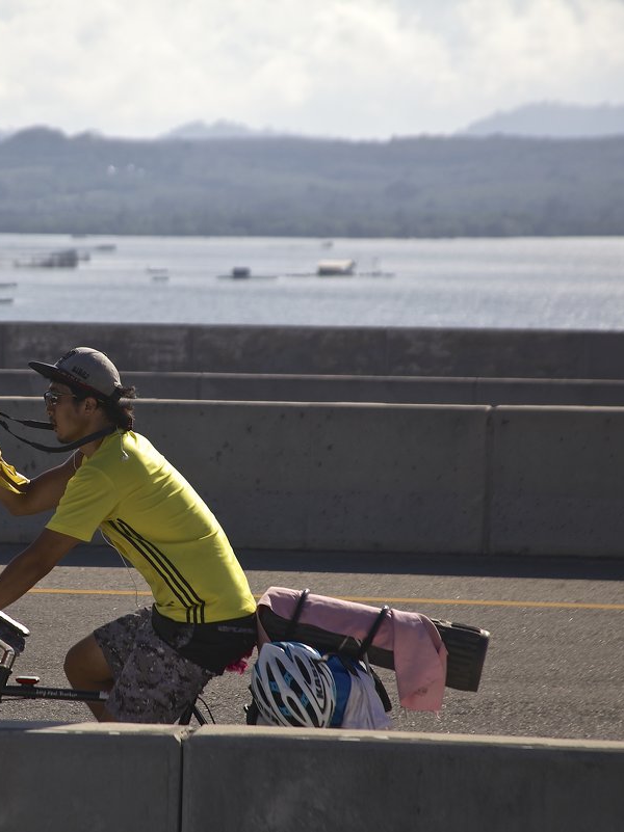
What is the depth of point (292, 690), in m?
9.477
